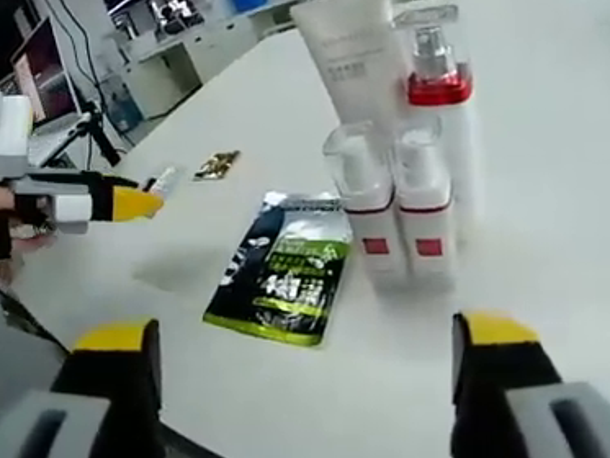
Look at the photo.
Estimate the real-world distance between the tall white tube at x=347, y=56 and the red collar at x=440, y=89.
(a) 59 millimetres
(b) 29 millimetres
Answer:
a
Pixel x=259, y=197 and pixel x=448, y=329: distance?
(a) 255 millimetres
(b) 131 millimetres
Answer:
a
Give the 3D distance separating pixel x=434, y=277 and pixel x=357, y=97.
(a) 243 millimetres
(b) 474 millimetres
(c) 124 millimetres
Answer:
c
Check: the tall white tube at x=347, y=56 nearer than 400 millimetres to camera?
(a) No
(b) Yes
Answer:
b
